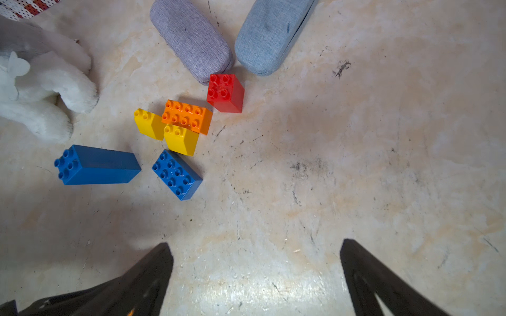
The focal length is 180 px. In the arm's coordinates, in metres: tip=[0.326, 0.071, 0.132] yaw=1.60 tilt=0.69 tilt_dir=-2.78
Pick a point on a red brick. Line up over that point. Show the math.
Red brick: pixel (225, 93)
Going straight down, the gripper lands at: (281, 220)
Offset right in the image: about -0.058 m
Offset up in the image: about 0.137 m
Image right, in the arm's axes = (cos(yaw), sin(yaw)) = (cos(1.60), sin(1.60)) = (-0.029, 1.000)
Image up, in the arm's axes = (-sin(yaw), cos(yaw)) = (-1.000, -0.029)
Move = offset right * image right + offset up * image up = -0.058 * (-0.029, 1.000) + 0.137 * (-1.000, -0.029) = (-0.135, -0.062) m
Target = tip + move = (0.326, 0.071) + (-0.135, -0.062) = (0.191, 0.009) m
Length of the move = sqrt((-0.135)^2 + (-0.062)^2) = 0.149 m
Lined up already (within 0.02 m)? 0.149 >= 0.02, so no
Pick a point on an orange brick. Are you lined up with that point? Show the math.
Orange brick: pixel (187, 116)
Going straight down, the gripper lands at: (281, 220)
Offset right in the image: about -0.123 m
Offset up in the image: about 0.125 m
Image right, in the arm's axes = (cos(yaw), sin(yaw)) = (cos(1.60), sin(1.60)) = (-0.029, 1.000)
Image up, in the arm's axes = (-sin(yaw), cos(yaw)) = (-1.000, -0.029)
Move = offset right * image right + offset up * image up = -0.123 * (-0.029, 1.000) + 0.125 * (-1.000, -0.029) = (-0.121, -0.127) m
Target = tip + move = (0.326, 0.071) + (-0.121, -0.127) = (0.205, -0.056) m
Length of the move = sqrt((-0.121)^2 + (-0.127)^2) = 0.175 m
Lined up (within 0.02 m)? 0.175 >= 0.02, so no
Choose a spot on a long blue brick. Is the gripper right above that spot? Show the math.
Long blue brick: pixel (96, 165)
Going straight down, the gripper lands at: (281, 220)
Offset right in the image: about -0.216 m
Offset up in the image: about 0.058 m
Image right, in the arm's axes = (cos(yaw), sin(yaw)) = (cos(1.60), sin(1.60)) = (-0.029, 1.000)
Image up, in the arm's axes = (-sin(yaw), cos(yaw)) = (-1.000, -0.029)
Move = offset right * image right + offset up * image up = -0.216 * (-0.029, 1.000) + 0.058 * (-1.000, -0.029) = (-0.052, -0.218) m
Target = tip + move = (0.326, 0.071) + (-0.052, -0.218) = (0.274, -0.147) m
Length of the move = sqrt((-0.052)^2 + (-0.218)^2) = 0.224 m
Lined up (within 0.02 m)? 0.224 >= 0.02, so no
